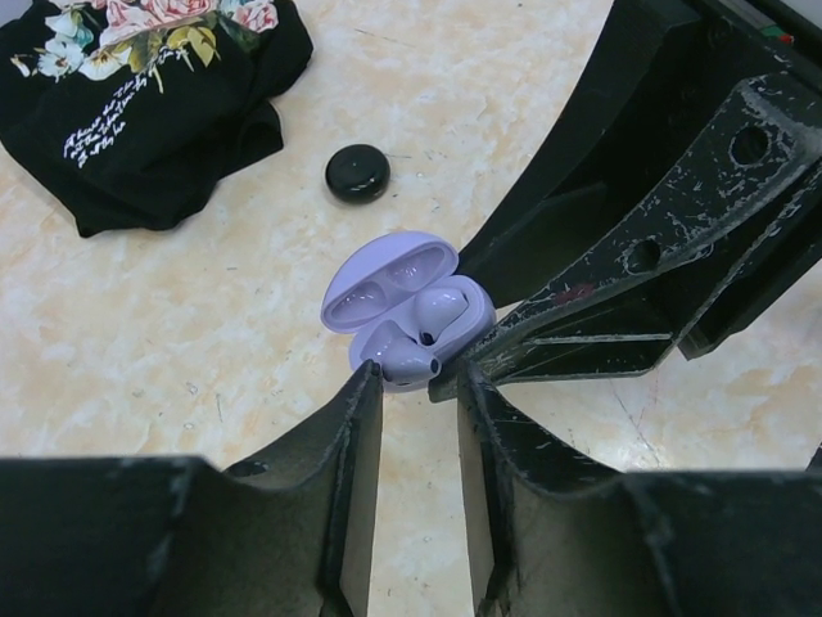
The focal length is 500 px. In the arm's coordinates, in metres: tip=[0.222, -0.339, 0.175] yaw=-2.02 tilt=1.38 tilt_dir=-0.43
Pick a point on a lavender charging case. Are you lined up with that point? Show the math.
Lavender charging case: pixel (373, 292)
Where the gripper would land if lowered vertically: (422, 377)
Gap right in the image ~ -0.014 m
Gap up in the image ~ 0.023 m
Image right, in the arm's axes = (cos(yaw), sin(yaw)) = (cos(-2.02), sin(-2.02)) = (-0.434, -0.901)
Image up, in the arm's axes = (-sin(yaw), cos(yaw)) = (0.901, -0.434)
Move = gap right * image right + gap up * image up = -0.014 * (-0.434, -0.901) + 0.023 * (0.901, -0.434) = (0.027, 0.003) m
Target = tip + move = (0.222, -0.339) + (0.027, 0.003) = (0.249, -0.336) m
Length of the move = sqrt(0.027**2 + 0.003**2) = 0.027 m
Lined up (within 0.02 m)? 0.027 >= 0.02, so no
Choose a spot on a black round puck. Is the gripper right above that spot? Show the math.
Black round puck: pixel (357, 172)
Where the gripper would land if lowered vertically: (422, 377)
Gap right in the image ~ -0.064 m
Gap up in the image ~ 0.208 m
Image right, in the arm's axes = (cos(yaw), sin(yaw)) = (cos(-2.02), sin(-2.02)) = (-0.434, -0.901)
Image up, in the arm's axes = (-sin(yaw), cos(yaw)) = (0.901, -0.434)
Move = gap right * image right + gap up * image up = -0.064 * (-0.434, -0.901) + 0.208 * (0.901, -0.434) = (0.215, -0.033) m
Target = tip + move = (0.222, -0.339) + (0.215, -0.033) = (0.437, -0.372) m
Length of the move = sqrt(0.215**2 + (-0.033)**2) = 0.218 m
Lined up (within 0.02 m)? 0.218 >= 0.02, so no
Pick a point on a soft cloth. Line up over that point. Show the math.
Soft cloth: pixel (132, 99)
Where the gripper would land if lowered vertically: (422, 377)
Gap right in the image ~ -0.216 m
Gap up in the image ~ 0.246 m
Image right, in the arm's axes = (cos(yaw), sin(yaw)) = (cos(-2.02), sin(-2.02)) = (-0.434, -0.901)
Image up, in the arm's axes = (-sin(yaw), cos(yaw)) = (0.901, -0.434)
Move = gap right * image right + gap up * image up = -0.216 * (-0.434, -0.901) + 0.246 * (0.901, -0.434) = (0.315, 0.088) m
Target = tip + move = (0.222, -0.339) + (0.315, 0.088) = (0.537, -0.251) m
Length of the move = sqrt(0.315**2 + 0.088**2) = 0.327 m
Lined up to begin with (within 0.02 m)? 0.327 >= 0.02, so no
